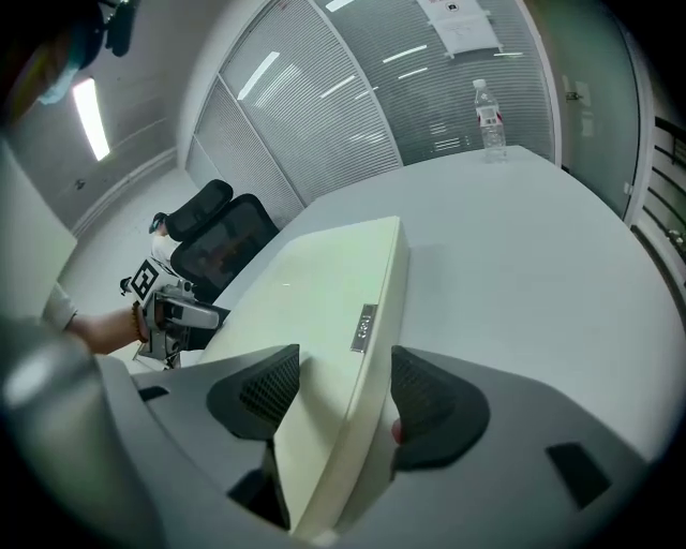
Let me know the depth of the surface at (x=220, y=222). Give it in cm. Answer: 52.1cm
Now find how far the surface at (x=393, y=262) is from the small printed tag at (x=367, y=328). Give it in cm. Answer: 5.5cm
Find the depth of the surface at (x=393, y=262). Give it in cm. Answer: 12.4cm
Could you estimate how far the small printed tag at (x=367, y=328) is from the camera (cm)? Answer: 10.1cm
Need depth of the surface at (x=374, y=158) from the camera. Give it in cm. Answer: 88.9cm
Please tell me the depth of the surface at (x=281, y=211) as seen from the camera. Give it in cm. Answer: 156.8cm
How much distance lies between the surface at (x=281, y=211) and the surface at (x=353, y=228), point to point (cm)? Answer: 166.3cm
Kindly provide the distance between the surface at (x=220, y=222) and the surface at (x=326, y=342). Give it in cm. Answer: 66.9cm
